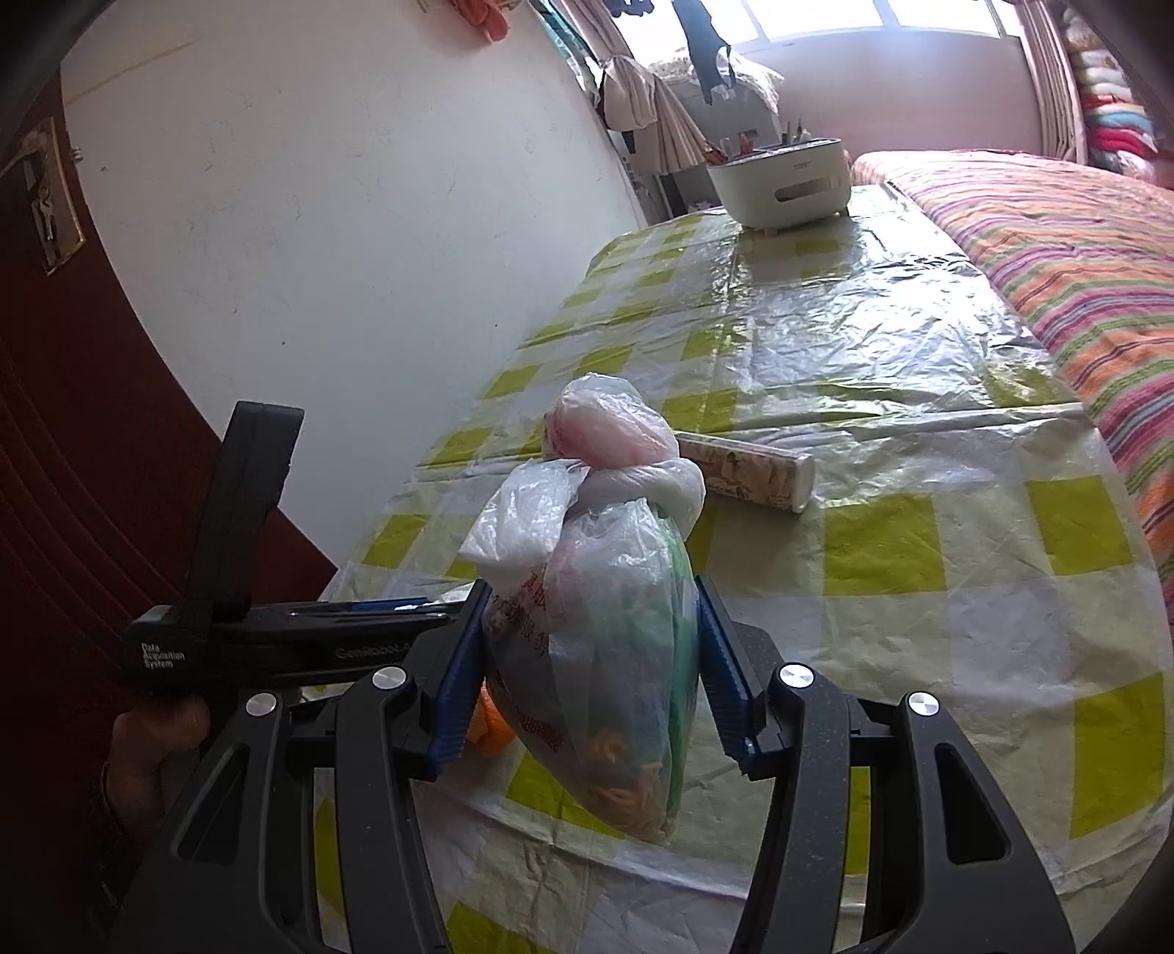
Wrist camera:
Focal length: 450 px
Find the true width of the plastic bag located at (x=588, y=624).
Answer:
~0.047 metres
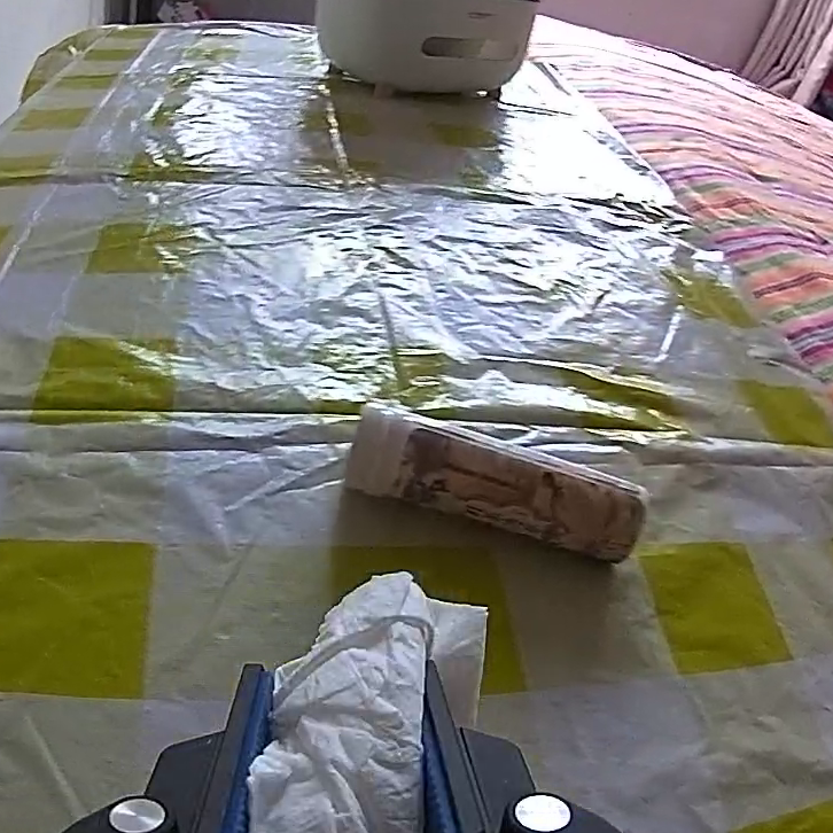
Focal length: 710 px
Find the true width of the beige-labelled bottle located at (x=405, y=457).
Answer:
~0.027 metres
